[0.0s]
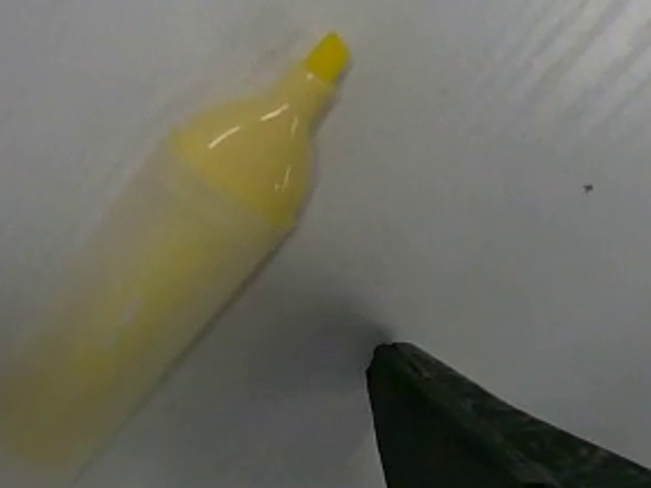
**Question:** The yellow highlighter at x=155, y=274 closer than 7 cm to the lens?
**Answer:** No

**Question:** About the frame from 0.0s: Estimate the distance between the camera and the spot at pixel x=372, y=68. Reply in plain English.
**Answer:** The range from the camera to the spot at pixel x=372, y=68 is 13.5 cm.

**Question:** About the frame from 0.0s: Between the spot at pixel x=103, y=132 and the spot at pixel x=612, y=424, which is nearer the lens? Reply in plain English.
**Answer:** When the spot at pixel x=612, y=424 and the spot at pixel x=103, y=132 are compared by distance to the camera, the closer is the spot at pixel x=103, y=132.

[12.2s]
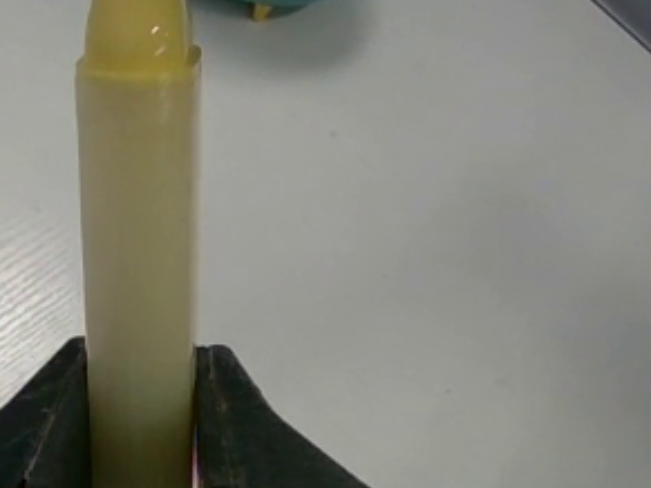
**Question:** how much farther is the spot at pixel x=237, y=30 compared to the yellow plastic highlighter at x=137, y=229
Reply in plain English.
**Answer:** From the viewpoint, the spot at pixel x=237, y=30 is farther than the yellow plastic highlighter at x=137, y=229 by approximately 35.7 cm.

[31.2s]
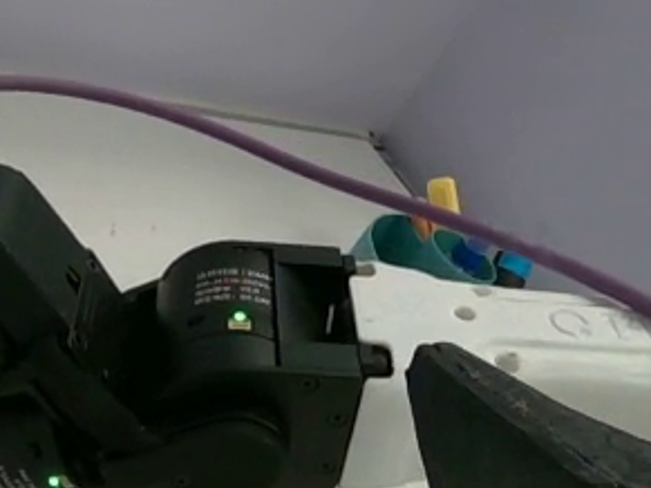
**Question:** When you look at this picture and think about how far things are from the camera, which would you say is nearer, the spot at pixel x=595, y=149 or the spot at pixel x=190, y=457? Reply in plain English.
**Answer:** Between the spot at pixel x=595, y=149 and the spot at pixel x=190, y=457, the lens is nearest to the spot at pixel x=190, y=457.

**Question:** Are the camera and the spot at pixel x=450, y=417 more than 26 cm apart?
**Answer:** No

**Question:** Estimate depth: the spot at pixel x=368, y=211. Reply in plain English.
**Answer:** The distance between the lens and the spot at pixel x=368, y=211 is 97.2 cm.

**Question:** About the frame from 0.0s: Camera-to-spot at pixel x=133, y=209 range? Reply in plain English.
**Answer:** The estimated depth of the spot at pixel x=133, y=209 from the camera is 13.7 cm.

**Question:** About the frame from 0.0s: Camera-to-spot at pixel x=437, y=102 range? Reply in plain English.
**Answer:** From the lens, the spot at pixel x=437, y=102 is about 13.7 cm away.

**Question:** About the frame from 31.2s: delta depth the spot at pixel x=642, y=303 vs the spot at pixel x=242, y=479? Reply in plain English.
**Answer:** Depth-wise, the spot at pixel x=642, y=303 exceeds the spot at pixel x=242, y=479 by 5.7 cm.

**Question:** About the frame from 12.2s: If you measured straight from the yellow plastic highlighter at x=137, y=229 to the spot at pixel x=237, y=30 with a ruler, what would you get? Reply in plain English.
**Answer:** A straight line from the yellow plastic highlighter at x=137, y=229 to the spot at pixel x=237, y=30 would be 37.5 cm long.

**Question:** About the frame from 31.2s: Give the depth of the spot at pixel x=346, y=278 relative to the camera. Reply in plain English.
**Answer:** The camera's distance to the spot at pixel x=346, y=278 comes out to 30.2 cm.

